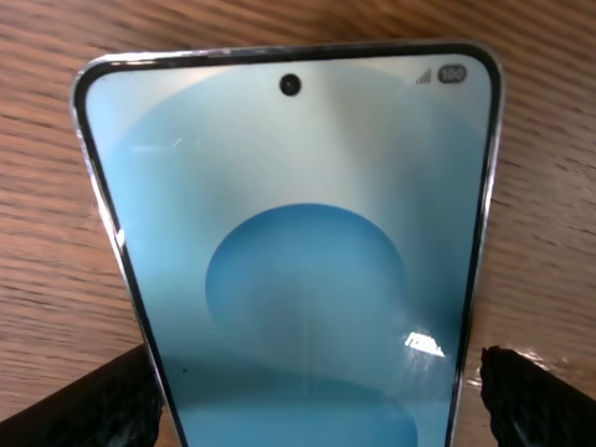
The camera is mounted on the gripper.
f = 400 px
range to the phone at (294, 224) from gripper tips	4.1 centimeters
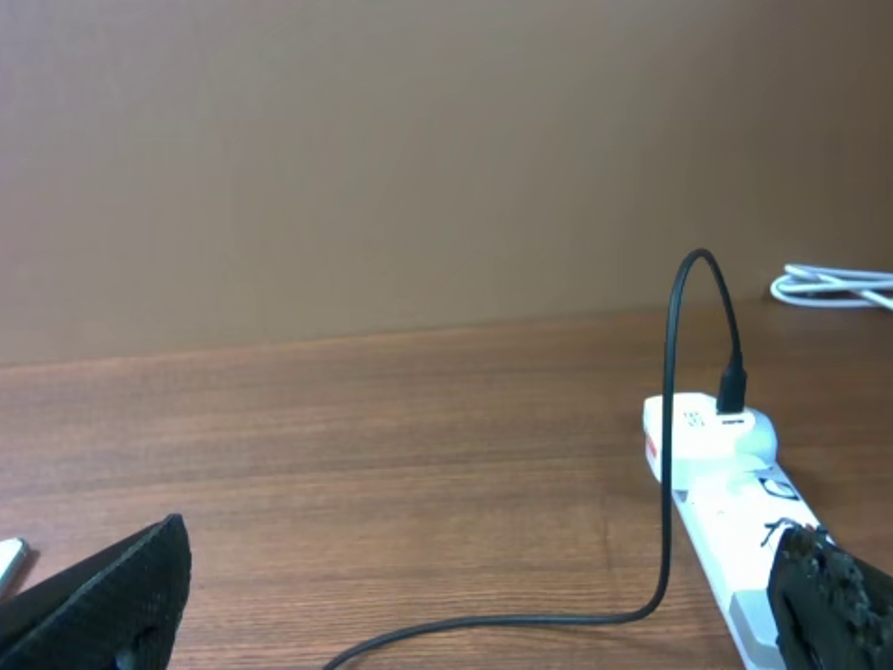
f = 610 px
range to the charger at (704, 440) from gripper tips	27.2 centimeters
